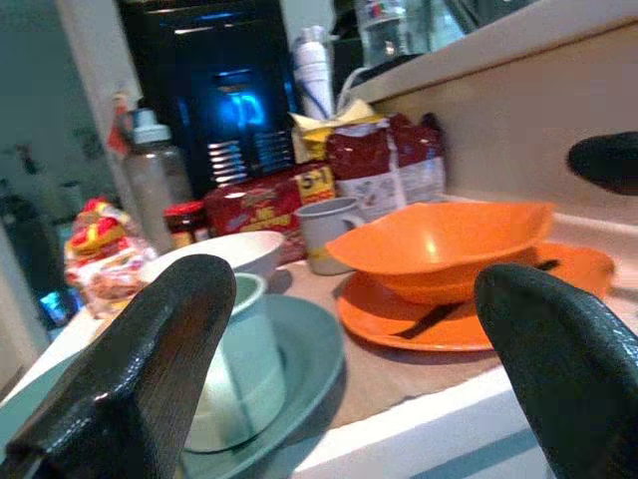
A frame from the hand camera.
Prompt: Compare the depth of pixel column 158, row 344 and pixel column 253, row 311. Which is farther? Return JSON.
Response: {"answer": "pixel column 253, row 311"}

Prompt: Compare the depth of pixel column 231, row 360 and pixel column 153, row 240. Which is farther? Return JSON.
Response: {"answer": "pixel column 153, row 240"}

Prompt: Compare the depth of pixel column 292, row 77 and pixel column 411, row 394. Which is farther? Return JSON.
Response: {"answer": "pixel column 292, row 77"}

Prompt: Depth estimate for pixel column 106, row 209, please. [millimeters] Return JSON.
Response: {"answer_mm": 519}

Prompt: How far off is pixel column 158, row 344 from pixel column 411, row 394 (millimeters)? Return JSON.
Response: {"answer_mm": 217}

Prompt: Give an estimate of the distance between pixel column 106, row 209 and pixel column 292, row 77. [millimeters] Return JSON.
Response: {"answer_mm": 409}

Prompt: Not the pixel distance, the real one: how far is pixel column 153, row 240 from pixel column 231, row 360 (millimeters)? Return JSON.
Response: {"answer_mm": 445}

